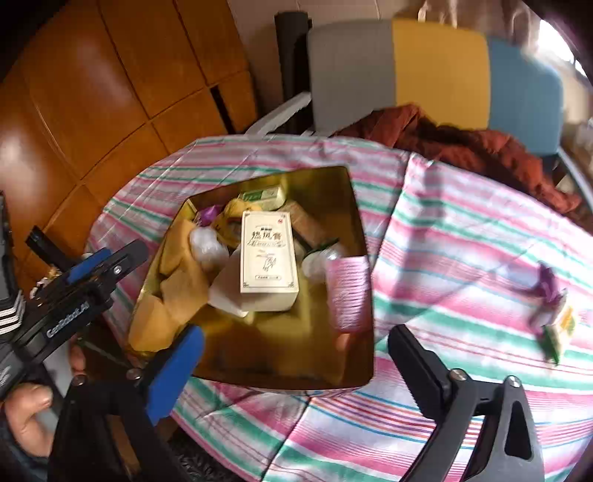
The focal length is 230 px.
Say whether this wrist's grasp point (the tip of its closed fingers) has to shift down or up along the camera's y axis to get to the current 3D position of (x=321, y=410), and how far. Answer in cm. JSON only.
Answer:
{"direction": "down", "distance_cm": 10.3}

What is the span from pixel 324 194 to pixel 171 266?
0.243m

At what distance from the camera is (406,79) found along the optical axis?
1.887 ft

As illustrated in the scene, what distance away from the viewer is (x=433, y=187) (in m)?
0.310

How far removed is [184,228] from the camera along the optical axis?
297 millimetres

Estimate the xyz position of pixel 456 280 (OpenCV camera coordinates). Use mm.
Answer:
(187, 24, 215)

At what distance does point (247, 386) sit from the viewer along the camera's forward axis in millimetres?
160

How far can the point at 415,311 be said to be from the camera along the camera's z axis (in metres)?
0.209

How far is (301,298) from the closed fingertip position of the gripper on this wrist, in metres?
0.121

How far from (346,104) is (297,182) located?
2.410 feet

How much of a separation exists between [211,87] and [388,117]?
0.952 meters

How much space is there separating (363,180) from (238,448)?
401mm

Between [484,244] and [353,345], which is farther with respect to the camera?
[484,244]

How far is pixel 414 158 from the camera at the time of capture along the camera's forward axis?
359mm

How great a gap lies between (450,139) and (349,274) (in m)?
0.478

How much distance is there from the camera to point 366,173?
1.157 ft

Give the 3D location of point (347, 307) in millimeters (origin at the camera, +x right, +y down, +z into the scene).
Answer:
(42, 39, 178)

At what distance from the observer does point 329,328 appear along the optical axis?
0.734 ft

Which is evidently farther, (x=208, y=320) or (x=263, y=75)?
(x=263, y=75)

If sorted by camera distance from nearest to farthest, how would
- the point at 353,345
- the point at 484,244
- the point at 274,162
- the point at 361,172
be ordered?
1. the point at 353,345
2. the point at 484,244
3. the point at 361,172
4. the point at 274,162

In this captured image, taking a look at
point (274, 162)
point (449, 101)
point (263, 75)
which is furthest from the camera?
point (263, 75)

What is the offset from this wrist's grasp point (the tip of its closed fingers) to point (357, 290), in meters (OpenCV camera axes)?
(0.049, -0.011, 0.051)

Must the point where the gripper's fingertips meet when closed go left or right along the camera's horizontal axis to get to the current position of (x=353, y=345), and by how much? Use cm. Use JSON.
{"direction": "right", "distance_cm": 5.6}

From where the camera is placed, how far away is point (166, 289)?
0.247m

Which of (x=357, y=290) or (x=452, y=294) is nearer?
(x=357, y=290)

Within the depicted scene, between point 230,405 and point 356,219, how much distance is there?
0.242m

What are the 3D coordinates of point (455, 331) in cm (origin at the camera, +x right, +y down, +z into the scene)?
(16.5, 7.5, 18.4)
